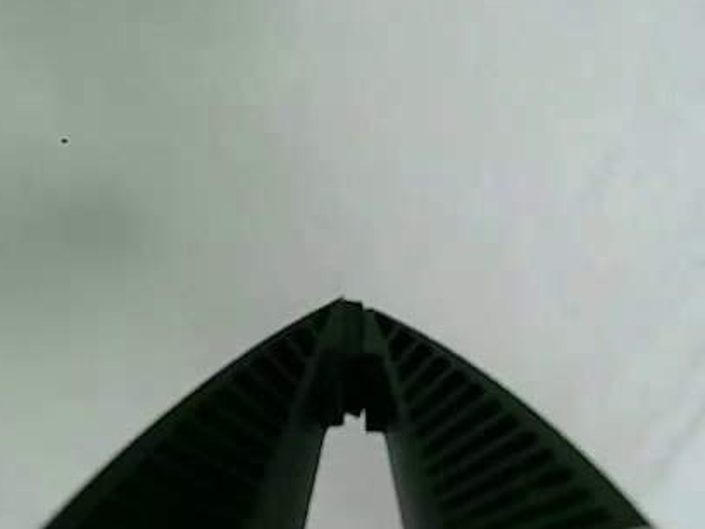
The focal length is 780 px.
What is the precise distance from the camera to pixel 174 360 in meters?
0.20

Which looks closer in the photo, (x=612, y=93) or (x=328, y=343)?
(x=328, y=343)

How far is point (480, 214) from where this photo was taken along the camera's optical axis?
175 mm

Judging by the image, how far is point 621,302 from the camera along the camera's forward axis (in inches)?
7.15

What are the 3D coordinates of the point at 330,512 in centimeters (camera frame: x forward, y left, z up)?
(21.3, 0.6, -6.6)

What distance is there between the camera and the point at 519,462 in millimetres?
94

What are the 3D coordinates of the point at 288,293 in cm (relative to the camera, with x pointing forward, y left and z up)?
(18.7, 1.5, -0.7)

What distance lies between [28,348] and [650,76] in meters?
0.16

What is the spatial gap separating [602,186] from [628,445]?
70 millimetres

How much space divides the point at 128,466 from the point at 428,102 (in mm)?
101

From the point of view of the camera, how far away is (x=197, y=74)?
16.7 centimetres

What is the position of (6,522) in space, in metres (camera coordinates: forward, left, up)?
(0.222, 0.093, -0.069)

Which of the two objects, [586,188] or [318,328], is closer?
[318,328]

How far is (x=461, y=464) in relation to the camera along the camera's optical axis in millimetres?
94

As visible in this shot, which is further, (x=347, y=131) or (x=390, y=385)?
(x=347, y=131)

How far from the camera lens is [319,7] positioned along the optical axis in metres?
0.16

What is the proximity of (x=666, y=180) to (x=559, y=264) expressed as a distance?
0.03 meters

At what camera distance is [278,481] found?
96mm

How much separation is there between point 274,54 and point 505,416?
0.317ft

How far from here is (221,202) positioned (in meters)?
0.18
